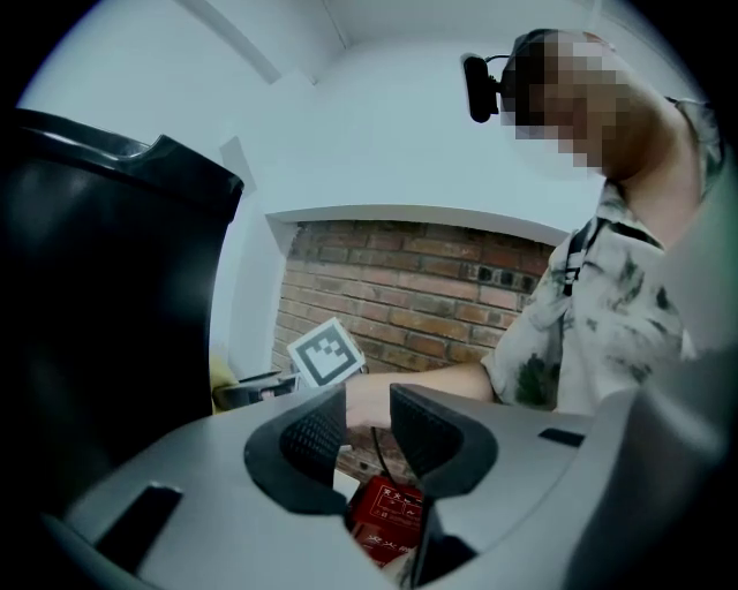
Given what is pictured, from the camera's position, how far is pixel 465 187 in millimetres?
330

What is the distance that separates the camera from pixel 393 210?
1.404 feet

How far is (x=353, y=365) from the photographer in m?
0.189

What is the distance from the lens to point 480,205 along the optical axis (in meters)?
0.323

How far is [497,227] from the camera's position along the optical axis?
36.6cm

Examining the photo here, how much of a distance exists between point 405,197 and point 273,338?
0.739m

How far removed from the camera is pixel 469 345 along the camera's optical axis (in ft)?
1.472

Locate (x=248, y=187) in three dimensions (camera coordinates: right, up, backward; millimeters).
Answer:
(-462, 420, -523)

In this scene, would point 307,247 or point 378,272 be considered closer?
point 378,272

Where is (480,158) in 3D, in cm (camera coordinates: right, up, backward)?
(26.8, 33.5, -31.2)

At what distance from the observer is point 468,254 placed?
18.29 inches

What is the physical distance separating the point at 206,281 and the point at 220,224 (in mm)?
38

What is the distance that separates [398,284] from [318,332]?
38.5cm

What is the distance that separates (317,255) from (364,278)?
226 mm

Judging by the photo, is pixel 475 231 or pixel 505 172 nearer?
pixel 505 172

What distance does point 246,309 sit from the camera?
0.583 metres

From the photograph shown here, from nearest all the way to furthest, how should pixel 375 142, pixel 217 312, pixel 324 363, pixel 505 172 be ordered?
pixel 324 363 < pixel 505 172 < pixel 375 142 < pixel 217 312
